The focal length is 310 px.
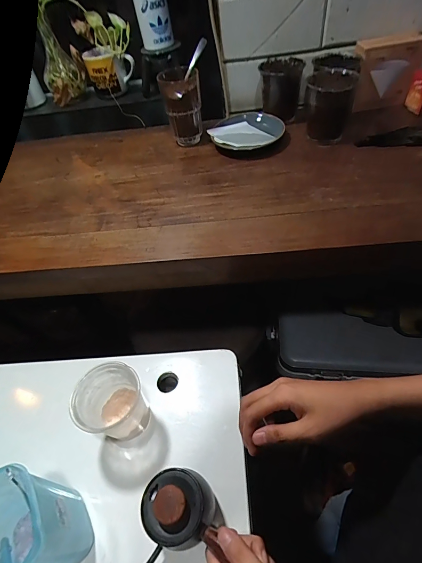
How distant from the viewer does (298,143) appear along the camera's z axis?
60.6 centimetres

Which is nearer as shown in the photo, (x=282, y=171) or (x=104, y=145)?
(x=282, y=171)

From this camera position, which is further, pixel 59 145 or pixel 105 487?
pixel 59 145

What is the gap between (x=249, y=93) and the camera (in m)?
0.675

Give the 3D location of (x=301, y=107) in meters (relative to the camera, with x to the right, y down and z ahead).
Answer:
(0.204, -0.391, 0.708)

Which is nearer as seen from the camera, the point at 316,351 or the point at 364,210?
the point at 364,210

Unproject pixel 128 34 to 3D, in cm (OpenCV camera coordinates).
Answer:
(-17.2, -51.4, 65.3)

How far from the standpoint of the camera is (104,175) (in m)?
0.624

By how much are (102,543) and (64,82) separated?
2.711ft

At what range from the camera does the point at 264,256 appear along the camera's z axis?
45.0cm

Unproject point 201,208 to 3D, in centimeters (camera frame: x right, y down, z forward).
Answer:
(-1.6, -12.2, 52.3)

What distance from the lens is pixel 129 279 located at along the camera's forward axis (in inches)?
19.84

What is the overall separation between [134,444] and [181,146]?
560 mm

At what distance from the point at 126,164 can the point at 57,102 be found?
0.816 feet

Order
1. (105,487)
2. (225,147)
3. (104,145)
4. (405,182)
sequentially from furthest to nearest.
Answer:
(104,145) > (225,147) > (405,182) > (105,487)

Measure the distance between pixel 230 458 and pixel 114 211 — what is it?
1.412 feet

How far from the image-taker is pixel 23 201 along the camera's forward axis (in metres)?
0.590

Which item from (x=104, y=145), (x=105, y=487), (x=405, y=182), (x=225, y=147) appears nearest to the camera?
(x=105, y=487)

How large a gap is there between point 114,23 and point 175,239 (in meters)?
0.519

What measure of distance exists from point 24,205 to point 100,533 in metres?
0.537

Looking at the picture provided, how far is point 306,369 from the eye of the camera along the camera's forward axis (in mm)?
626

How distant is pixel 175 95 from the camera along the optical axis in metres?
0.590

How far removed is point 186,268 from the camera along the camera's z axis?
47.8cm
